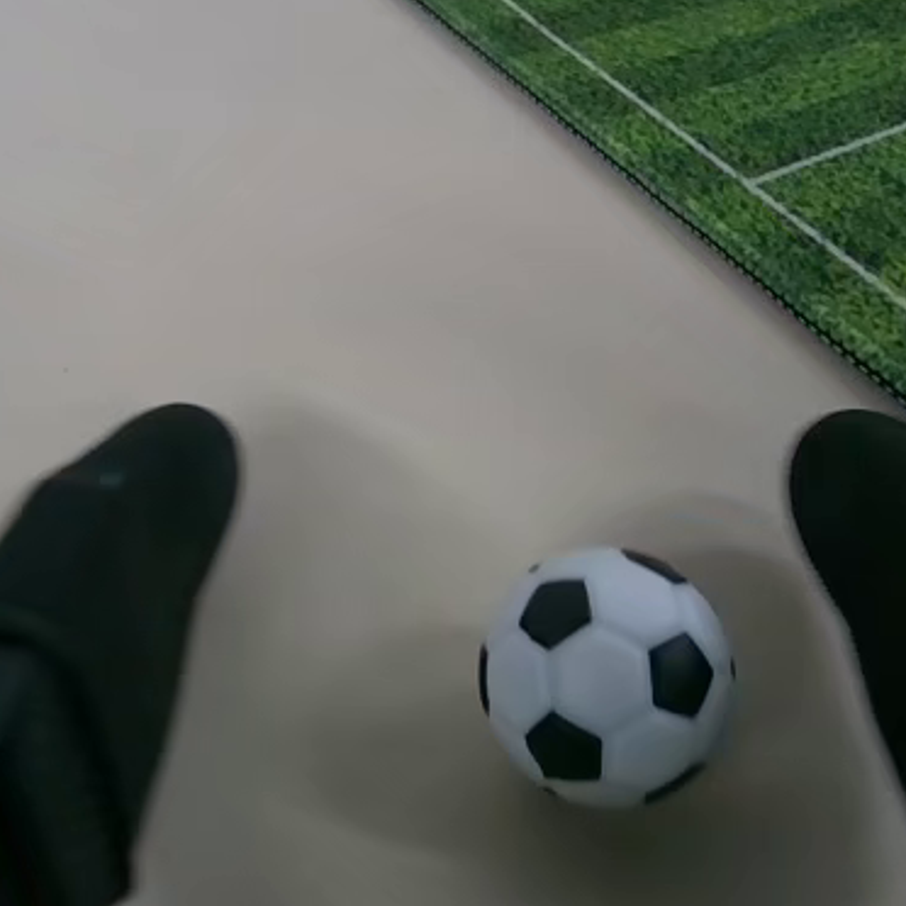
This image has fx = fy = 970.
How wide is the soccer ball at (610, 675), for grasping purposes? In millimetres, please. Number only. 21
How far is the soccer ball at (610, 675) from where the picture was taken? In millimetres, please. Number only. 80
